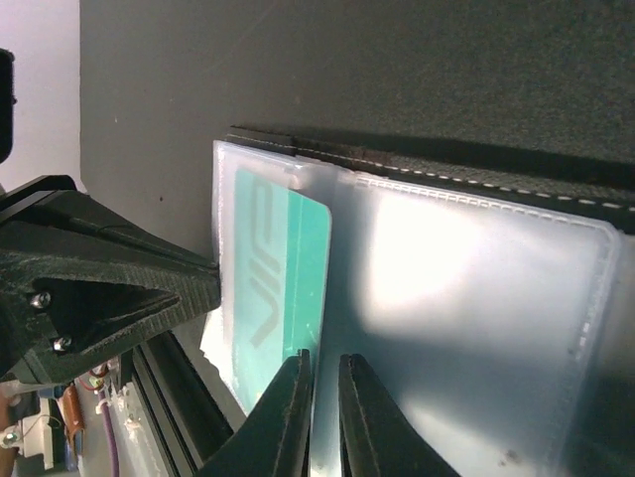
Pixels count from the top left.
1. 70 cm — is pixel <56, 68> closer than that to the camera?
Yep
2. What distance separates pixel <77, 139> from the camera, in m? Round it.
0.57
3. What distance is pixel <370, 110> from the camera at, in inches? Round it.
4
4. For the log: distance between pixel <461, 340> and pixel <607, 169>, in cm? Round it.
4
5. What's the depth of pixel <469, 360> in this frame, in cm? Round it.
8
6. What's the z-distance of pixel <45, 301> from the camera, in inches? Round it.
6
